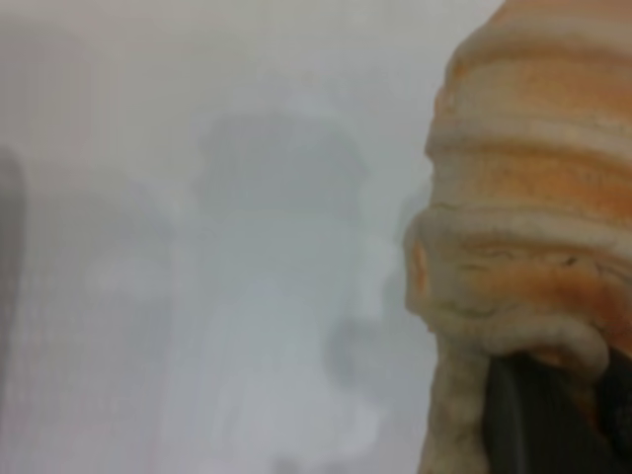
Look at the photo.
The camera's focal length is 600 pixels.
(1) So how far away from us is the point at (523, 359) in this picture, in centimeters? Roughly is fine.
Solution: About 12 cm from the camera.
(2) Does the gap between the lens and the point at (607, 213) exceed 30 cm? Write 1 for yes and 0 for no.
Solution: 0
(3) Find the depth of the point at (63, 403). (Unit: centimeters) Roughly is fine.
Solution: 24 cm, roughly.
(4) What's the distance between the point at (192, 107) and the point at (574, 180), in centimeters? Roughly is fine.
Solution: Somewhere around 18 cm.
